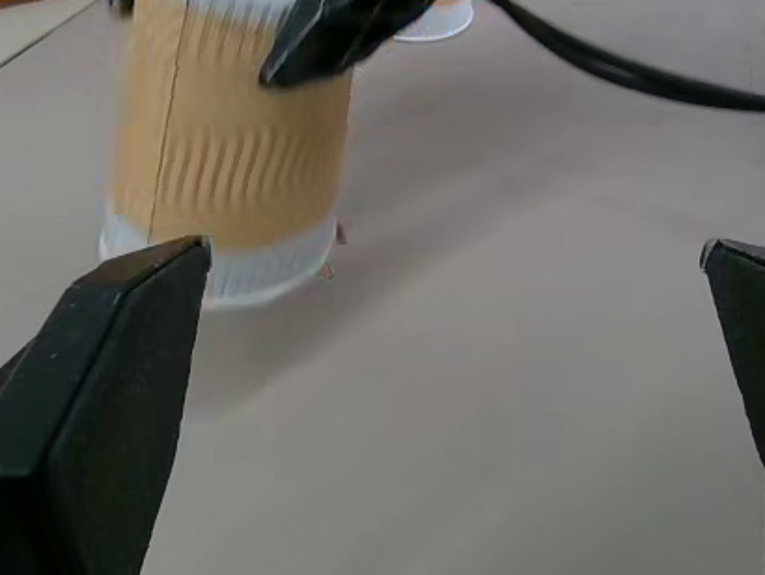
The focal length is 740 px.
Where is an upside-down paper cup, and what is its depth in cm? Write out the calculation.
Location: (222, 112)
Endpoints: (120, 100), (346, 128)
Apparent size = √((346 - 120)² + (128 - 100)²) = 228 px
Real size ≈ 5.9 cm
Depth = focal length × real size / apparent size = 740 × 5.9 / 228 = 19.1 cm
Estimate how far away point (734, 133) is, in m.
0.352
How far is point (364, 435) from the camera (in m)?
0.235
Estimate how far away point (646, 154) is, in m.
0.341
